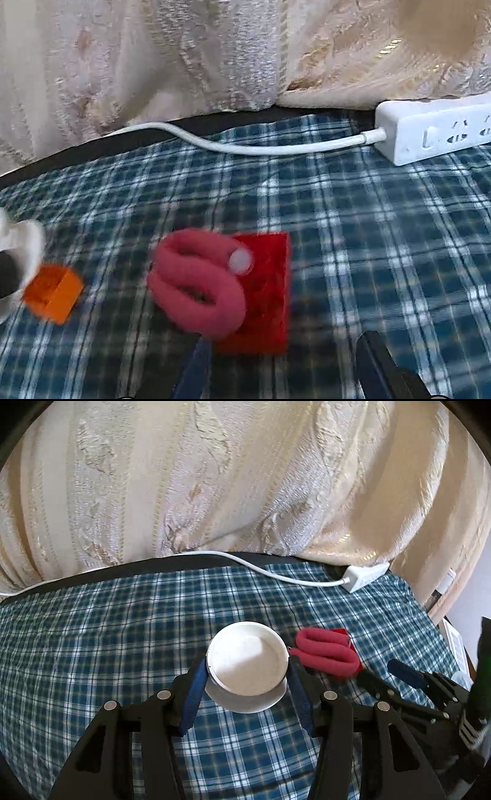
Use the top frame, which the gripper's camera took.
<question>What is the distance between the camera and the red flat brick at [266, 293]?</question>
<answer>15.3 cm</answer>
<question>What is the distance between the camera and pixel [484, 48]?</question>
<answer>17.4 cm</answer>
<question>What is the distance between the camera and pixel [407, 193]?</question>
<answer>22.1 cm</answer>
<question>What is the distance between the camera and pixel [194, 84]?</question>
<answer>31.6 cm</answer>
